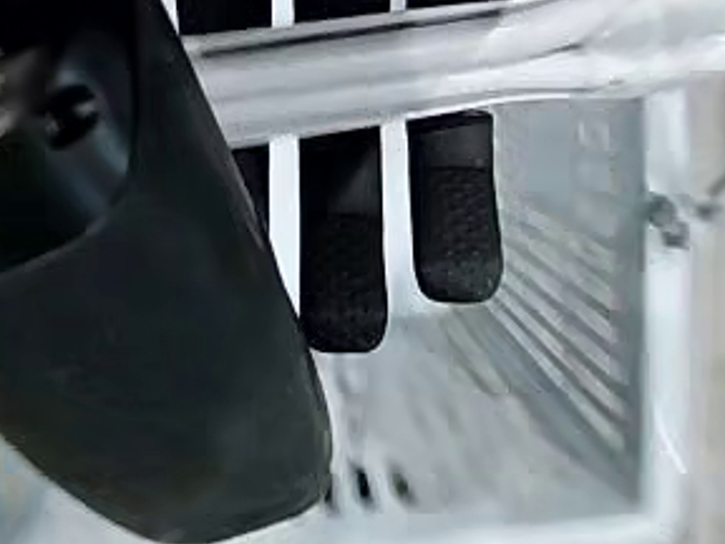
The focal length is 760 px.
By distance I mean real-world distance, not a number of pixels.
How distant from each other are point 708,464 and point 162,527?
0.674 metres

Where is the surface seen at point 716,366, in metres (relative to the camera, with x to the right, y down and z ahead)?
(0.292, 0.076, 0.679)

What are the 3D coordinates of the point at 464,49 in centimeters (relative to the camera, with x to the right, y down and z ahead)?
(1.3, -2.9, 9.9)

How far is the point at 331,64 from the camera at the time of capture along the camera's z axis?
9.9 cm

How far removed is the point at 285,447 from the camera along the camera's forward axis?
3.37 inches

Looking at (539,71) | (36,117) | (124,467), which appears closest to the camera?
(36,117)

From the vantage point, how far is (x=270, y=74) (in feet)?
0.324

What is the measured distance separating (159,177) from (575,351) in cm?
35.0

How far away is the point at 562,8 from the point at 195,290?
2.25 inches

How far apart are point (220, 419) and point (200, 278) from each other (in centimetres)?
1.8

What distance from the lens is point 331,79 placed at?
99mm

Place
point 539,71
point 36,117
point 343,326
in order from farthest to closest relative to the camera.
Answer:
point 343,326 → point 539,71 → point 36,117

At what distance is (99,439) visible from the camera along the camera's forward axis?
0.229ft

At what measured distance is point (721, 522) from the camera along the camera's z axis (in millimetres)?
674

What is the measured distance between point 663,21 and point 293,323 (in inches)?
2.09

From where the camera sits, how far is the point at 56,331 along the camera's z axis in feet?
0.191

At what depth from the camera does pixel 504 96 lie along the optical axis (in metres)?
0.104

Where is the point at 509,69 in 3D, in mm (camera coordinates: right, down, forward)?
(19, -27, 100)

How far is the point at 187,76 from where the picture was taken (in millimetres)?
60

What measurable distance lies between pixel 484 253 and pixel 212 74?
57 mm

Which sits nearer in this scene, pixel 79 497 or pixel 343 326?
pixel 79 497

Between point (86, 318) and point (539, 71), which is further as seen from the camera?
point (539, 71)

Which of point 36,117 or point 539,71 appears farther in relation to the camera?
point 539,71
